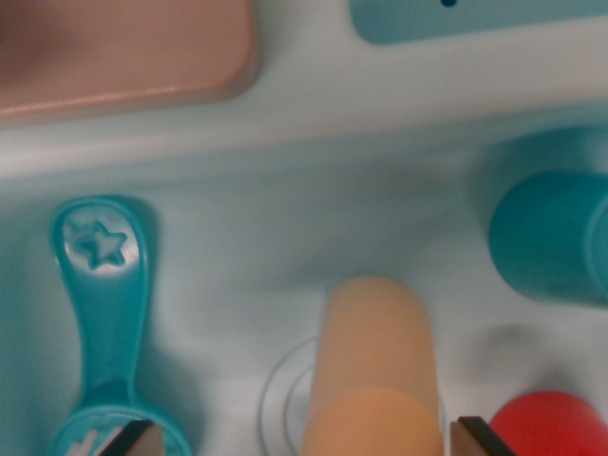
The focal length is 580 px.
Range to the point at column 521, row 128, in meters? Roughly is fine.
The point at column 521, row 128 sits about 0.15 m away.
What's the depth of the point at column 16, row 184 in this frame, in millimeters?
Estimated at 134 mm.
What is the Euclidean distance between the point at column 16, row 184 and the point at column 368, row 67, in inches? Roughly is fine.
Roughly 3 in.
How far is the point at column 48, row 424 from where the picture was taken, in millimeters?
Looks like 177 mm.
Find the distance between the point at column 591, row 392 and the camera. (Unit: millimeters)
Depth: 181 mm.
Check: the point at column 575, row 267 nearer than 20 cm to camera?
yes
